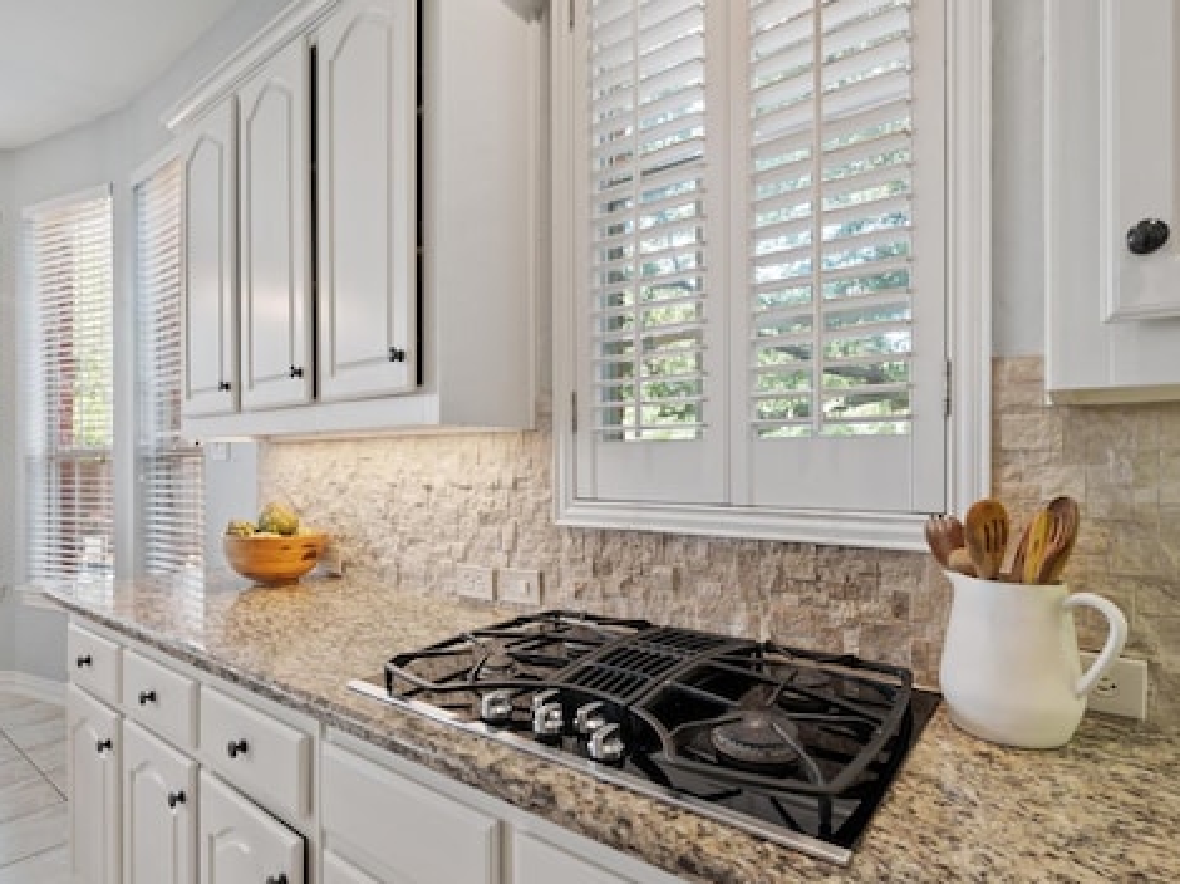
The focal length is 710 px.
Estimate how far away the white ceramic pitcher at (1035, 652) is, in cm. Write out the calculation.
Opposite edges: (942, 645), (1125, 645)
Real size parallel to the image plane ≈ 22.6 cm
Apparent size = 1125 - 942 = 183 px
Distance from the camera = focal length · real size / apparent size = 710 · 22.6 / 183 = 87.7 cm
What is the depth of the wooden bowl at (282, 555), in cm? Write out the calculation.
Opposite edges: (225, 549), (328, 544)
Real size parallel to the image plane ≈ 28.8 cm
Apparent size = √((328 - 225)² + (549 - 544)²) = 103 px
Distance from the camera = focal length · real size / apparent size = 710 · 28.8 / 103 = 198.5 cm
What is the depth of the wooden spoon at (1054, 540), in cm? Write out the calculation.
Opposite edges: (1062, 495), (1038, 585)
Real size parallel to the image plane ≈ 11.7 cm
Apparent size = √((1062 - 1038)² + (585 - 495)²) = 93 px
Distance from the camera = focal length · real size / apparent size = 710 · 11.7 / 93 = 89.3 cm
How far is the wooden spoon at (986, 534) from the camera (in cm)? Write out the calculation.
Opposite edges: (987, 498), (987, 580)
Real size parallel to the image plane ≈ 10.7 cm
Apparent size = 580 - 498 = 82 px
Distance from the camera = focal length · real size / apparent size = 710 · 10.7 / 82 = 92.6 cm
